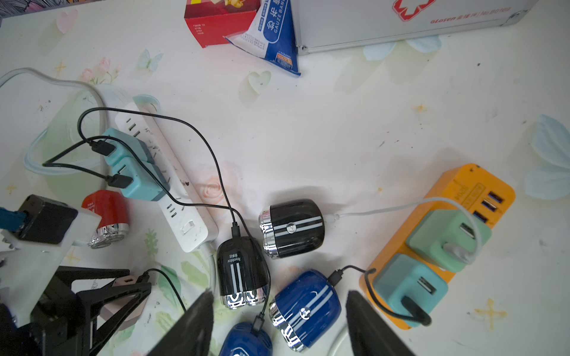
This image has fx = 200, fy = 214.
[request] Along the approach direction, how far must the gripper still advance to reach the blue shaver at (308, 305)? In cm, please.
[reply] 6.8 cm
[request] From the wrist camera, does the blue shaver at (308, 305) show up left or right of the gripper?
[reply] right
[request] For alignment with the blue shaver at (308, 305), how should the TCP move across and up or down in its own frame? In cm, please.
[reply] 2.8 cm to the right, 10.2 cm down
